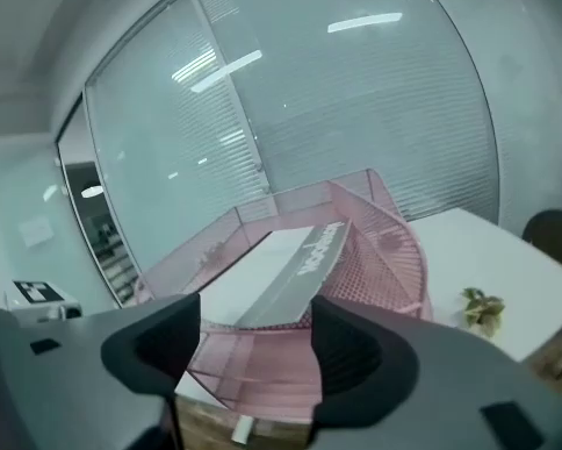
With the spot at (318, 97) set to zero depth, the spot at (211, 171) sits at 163 mm.
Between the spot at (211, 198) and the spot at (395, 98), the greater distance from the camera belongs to the spot at (211, 198).
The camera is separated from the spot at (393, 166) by 616 mm.
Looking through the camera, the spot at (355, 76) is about 522 mm away.
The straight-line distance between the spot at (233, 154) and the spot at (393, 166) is 648 mm.
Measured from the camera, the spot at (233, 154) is 695 mm away.
